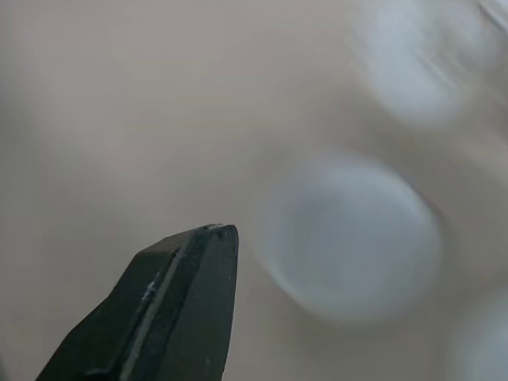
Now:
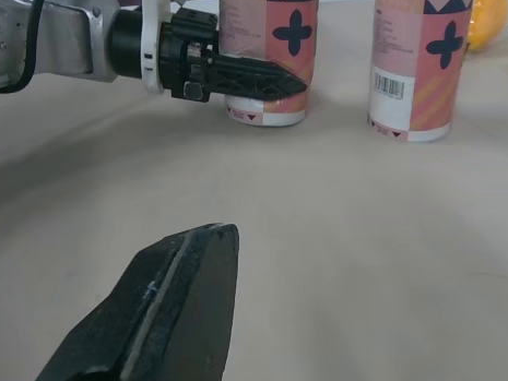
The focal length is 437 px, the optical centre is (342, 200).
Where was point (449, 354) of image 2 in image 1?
out of view
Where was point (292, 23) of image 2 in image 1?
out of view
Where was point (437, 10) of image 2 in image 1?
out of view
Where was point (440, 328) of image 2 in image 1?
out of view
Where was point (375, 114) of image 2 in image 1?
out of view
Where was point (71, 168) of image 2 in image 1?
out of view
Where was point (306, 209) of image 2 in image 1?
out of view
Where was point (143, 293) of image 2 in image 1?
on the gripper
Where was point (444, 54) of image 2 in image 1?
out of view
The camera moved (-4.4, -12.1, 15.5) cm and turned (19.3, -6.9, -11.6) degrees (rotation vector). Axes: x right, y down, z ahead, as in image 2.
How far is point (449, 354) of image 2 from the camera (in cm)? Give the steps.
Same point in image 1: out of view, so can't triangulate
Estimated depth ≈ 17.4 cm
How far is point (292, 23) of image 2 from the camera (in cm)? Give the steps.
Same point in image 1: out of view, so can't triangulate
Estimated depth ≈ 29.7 cm
